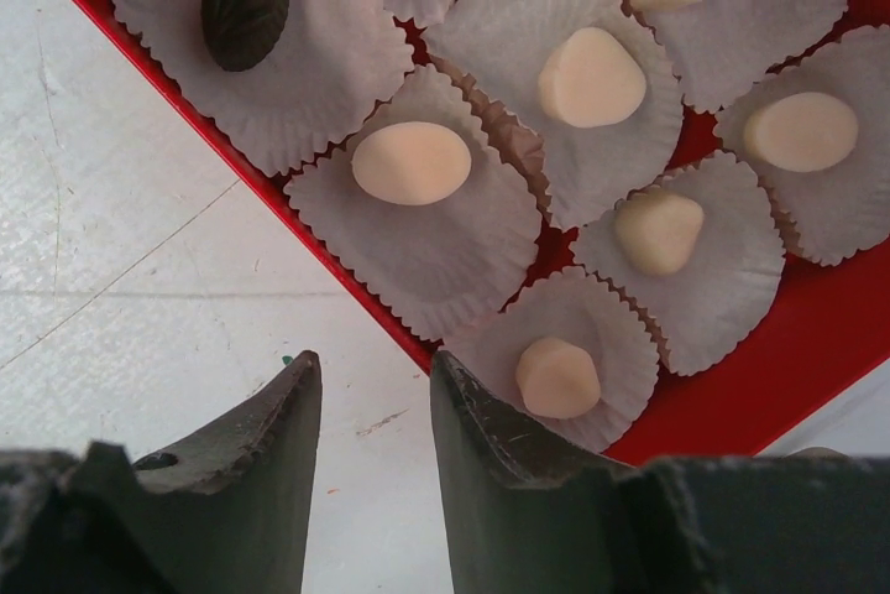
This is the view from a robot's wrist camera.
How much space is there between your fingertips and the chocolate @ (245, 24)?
112 mm
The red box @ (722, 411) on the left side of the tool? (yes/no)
no
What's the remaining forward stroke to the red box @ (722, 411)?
9 mm
